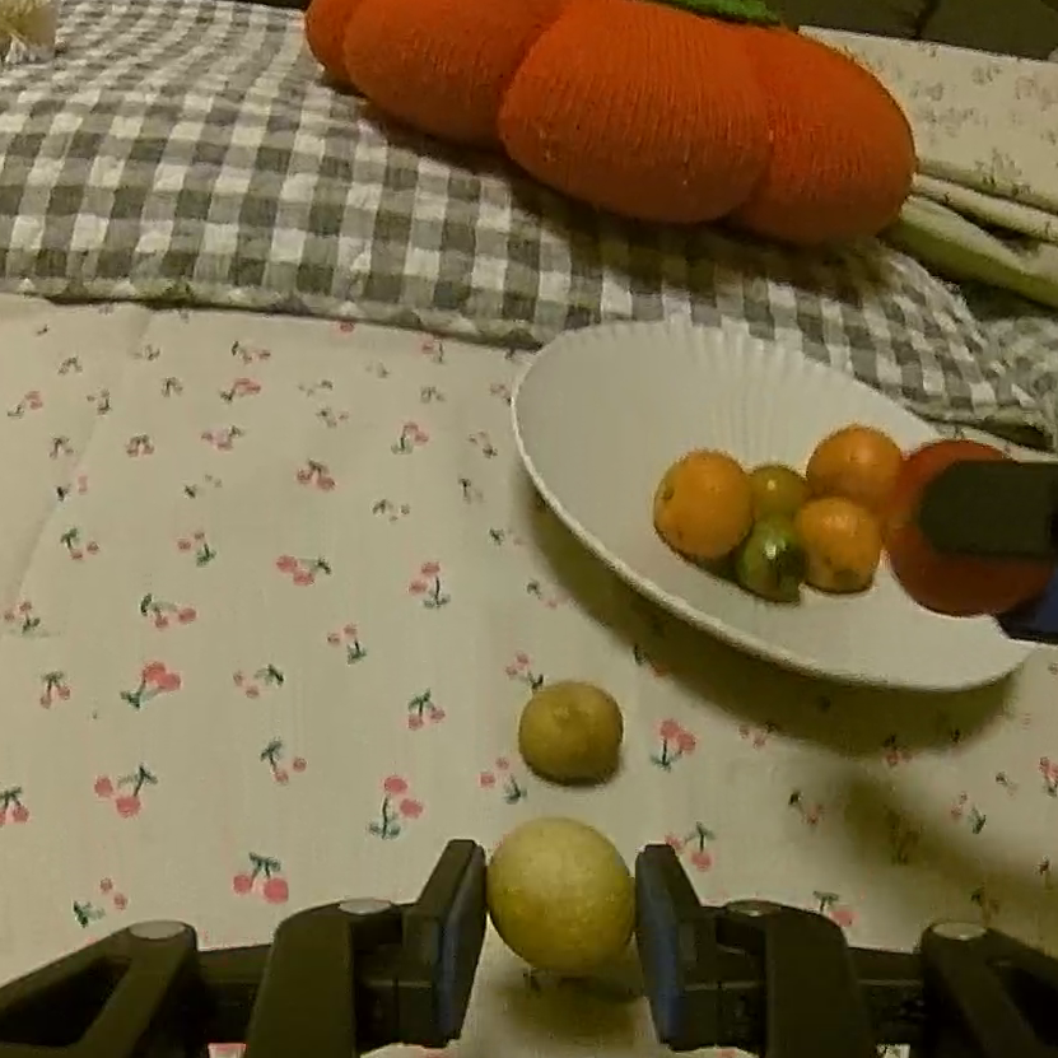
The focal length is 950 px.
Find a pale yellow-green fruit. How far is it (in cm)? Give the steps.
Pixel: (563, 903)
Endpoints: (560, 818), (560, 974)
Size in pixels = 974 - 818 = 156 px
True size ≈ 2.6 cm
Depth = focal length * true size / size in pixels = 950 * 2.6 / 156 = 15.8 cm
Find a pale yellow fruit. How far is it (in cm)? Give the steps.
Pixel: (571, 726)
Endpoints: (518, 727), (622, 736)
Size in pixels = sqrt((622 - 518)^2 + (736 - 727)^2) = 104 px
True size ≈ 2.8 cm
Depth = focal length * true size / size in pixels = 950 * 2.8 / 104 = 25.6 cm
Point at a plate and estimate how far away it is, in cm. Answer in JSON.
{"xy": [613, 404], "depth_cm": 36.5}
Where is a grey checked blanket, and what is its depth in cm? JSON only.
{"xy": [181, 157], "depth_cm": 37.4}
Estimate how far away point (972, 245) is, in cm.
60.2
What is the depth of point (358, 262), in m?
0.39
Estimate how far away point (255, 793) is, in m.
0.23
